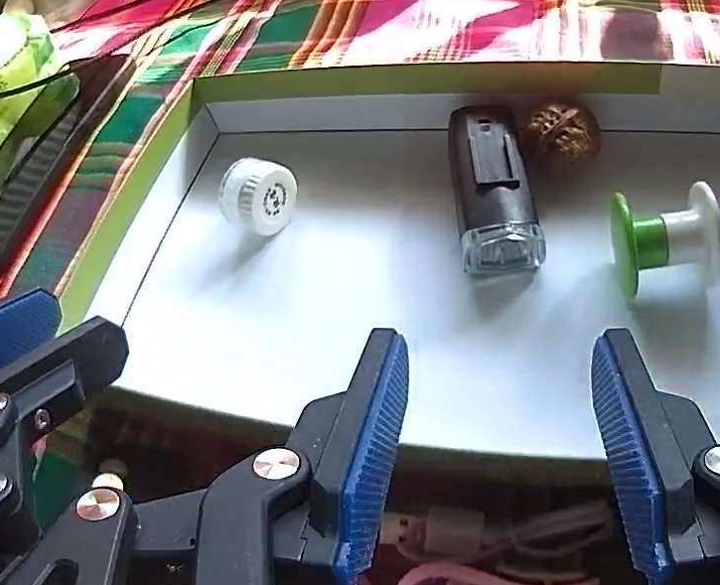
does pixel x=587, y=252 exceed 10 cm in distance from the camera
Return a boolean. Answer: True
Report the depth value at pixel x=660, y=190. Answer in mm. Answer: 201 mm.
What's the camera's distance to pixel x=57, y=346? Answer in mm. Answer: 144 mm.
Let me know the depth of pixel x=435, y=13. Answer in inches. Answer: 11.7 in.
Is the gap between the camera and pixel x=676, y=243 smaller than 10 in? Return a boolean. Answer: True
